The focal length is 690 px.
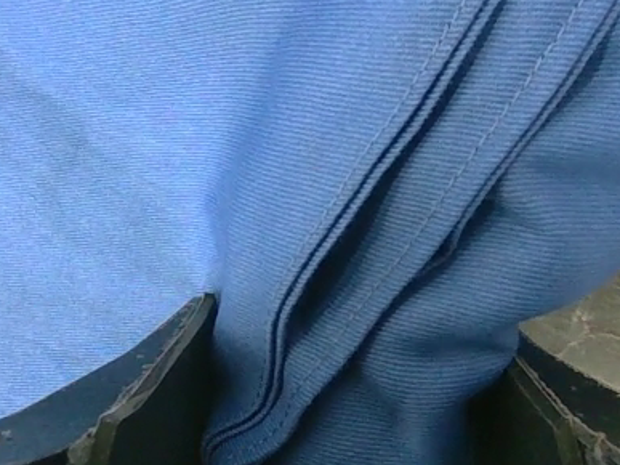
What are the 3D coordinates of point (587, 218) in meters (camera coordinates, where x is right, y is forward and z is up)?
(0.042, 0.103, 0.002)

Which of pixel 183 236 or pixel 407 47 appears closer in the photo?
pixel 407 47

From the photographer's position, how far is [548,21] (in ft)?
0.316

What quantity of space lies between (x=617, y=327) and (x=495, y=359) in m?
0.076

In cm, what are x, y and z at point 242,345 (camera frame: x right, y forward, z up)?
(-1.1, 12.2, -2.0)

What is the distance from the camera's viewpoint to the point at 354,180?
0.349ft

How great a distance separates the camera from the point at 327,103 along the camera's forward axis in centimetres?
10.9

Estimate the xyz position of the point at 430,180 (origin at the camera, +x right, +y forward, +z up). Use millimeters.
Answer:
(18, 104, 8)

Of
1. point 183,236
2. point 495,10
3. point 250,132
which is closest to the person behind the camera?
point 495,10

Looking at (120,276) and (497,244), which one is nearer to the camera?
(497,244)

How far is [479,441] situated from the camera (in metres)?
0.117

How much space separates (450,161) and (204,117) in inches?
2.30

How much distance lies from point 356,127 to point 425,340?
35mm

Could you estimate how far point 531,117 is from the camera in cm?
9.8

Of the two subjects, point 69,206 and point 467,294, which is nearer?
point 467,294

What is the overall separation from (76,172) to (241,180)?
0.174ft

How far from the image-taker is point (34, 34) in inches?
6.03

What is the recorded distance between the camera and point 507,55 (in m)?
0.098

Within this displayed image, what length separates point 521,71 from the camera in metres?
0.098

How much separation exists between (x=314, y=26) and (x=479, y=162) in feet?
0.124

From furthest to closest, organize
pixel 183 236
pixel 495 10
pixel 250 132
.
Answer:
pixel 183 236
pixel 250 132
pixel 495 10

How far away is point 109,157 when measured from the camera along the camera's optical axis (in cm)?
15.5

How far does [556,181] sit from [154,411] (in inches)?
2.61
